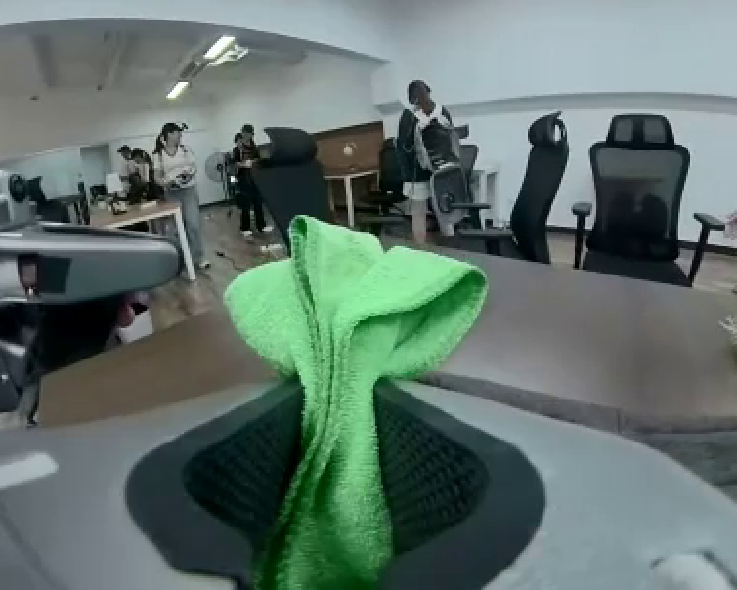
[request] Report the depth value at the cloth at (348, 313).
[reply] About 0.10 metres from the camera.
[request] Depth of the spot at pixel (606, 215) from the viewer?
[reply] About 1.21 metres from the camera.
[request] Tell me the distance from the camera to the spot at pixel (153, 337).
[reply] I'd say 0.41 metres.
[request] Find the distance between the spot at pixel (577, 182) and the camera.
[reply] The spot at pixel (577, 182) sits about 2.52 metres away.
